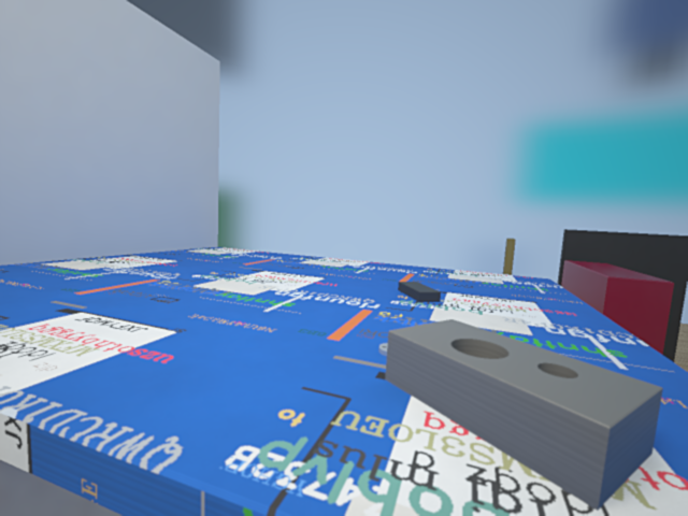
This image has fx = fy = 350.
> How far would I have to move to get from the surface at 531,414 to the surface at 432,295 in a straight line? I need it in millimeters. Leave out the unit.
312
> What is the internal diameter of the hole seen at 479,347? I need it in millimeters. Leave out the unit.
32
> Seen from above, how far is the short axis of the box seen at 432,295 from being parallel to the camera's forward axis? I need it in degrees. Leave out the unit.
77
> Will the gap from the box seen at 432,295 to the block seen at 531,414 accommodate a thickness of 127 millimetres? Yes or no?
yes
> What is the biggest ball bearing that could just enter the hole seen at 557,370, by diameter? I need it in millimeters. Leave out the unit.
18
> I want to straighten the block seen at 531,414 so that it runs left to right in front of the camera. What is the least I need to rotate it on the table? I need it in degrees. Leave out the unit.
56
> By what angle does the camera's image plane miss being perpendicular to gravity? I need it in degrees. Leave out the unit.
84
